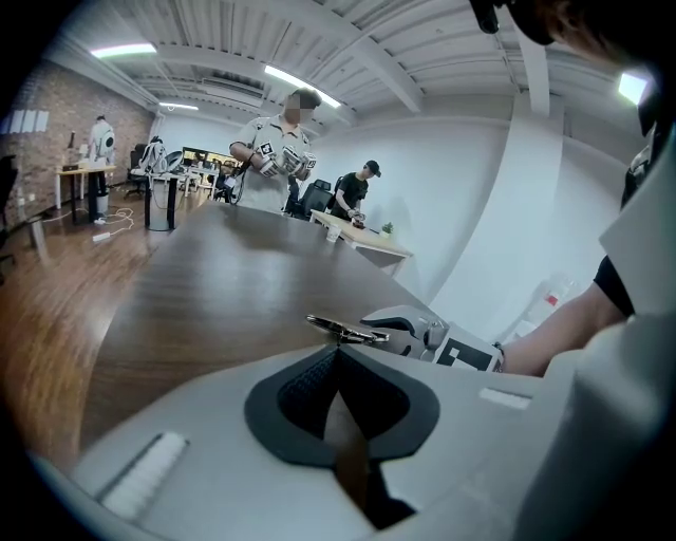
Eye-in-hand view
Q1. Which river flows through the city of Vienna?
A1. The Danube

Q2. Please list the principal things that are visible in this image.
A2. The image shows several people, tables, office chairs, ceiling lights, a brick wall, a wooden floor and part of a gripper.

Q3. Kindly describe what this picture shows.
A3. A wide-angle view from a gripper shows a dark wooden table in a bright workspace, where several people are standing or working at tables.

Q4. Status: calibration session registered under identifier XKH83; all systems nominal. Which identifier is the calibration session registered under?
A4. XKH83

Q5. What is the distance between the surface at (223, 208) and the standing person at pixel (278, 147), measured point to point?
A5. Straight line: 0.53 m.

